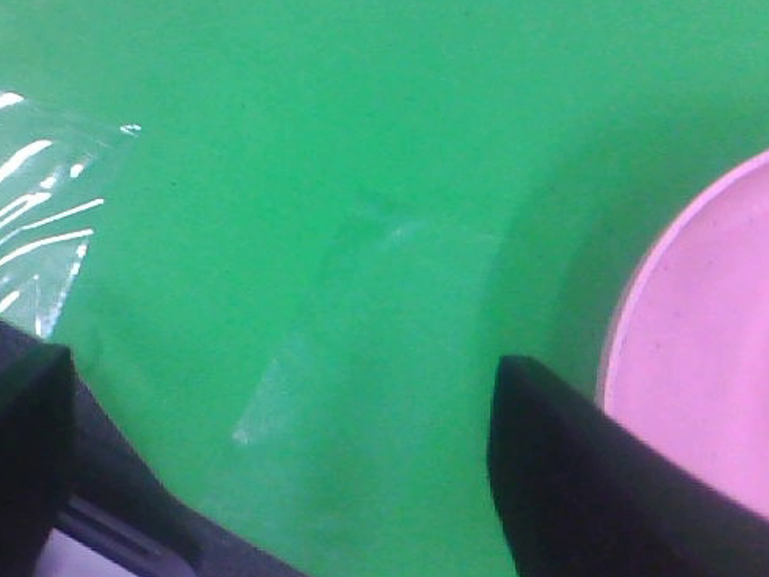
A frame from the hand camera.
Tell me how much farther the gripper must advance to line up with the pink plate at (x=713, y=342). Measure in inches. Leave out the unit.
5
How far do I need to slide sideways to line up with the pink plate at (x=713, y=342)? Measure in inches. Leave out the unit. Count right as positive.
6
